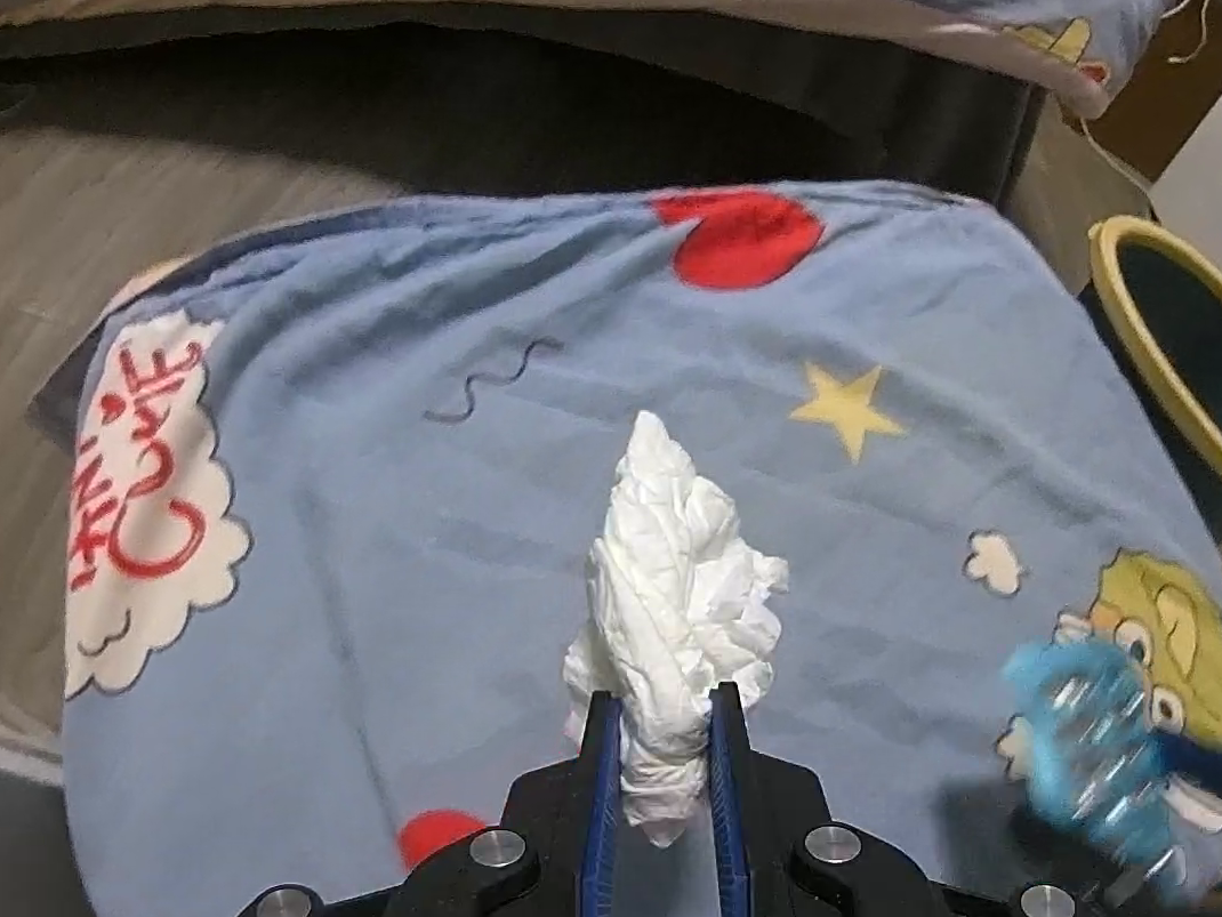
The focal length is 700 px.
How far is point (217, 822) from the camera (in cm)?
16.2
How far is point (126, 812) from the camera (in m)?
0.154
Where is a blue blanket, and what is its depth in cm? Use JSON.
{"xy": [395, 517], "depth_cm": 21.9}
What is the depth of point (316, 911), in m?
0.063
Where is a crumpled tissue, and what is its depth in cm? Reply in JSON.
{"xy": [681, 574], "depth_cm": 13.9}
